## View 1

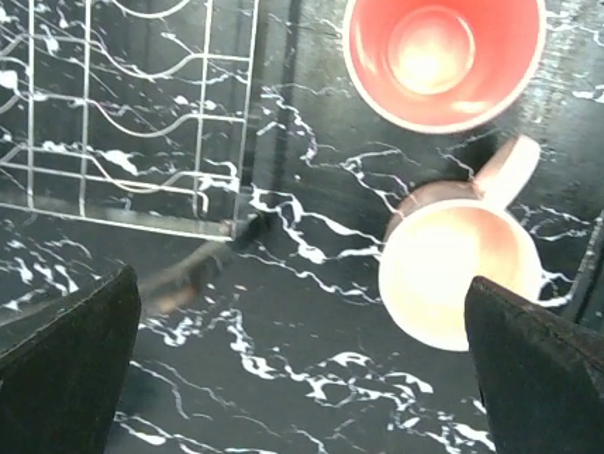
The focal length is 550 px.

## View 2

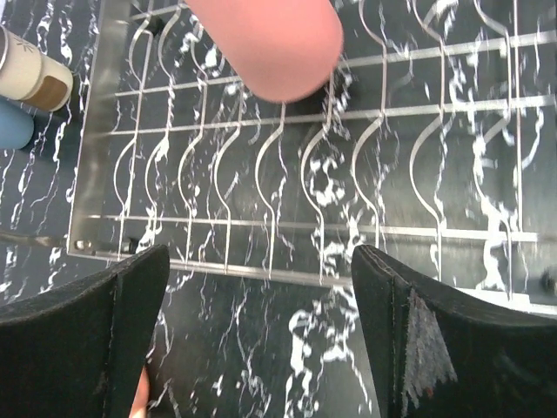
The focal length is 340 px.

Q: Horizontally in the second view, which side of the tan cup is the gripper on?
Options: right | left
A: right
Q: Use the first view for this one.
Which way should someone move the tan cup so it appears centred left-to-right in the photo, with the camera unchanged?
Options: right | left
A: left
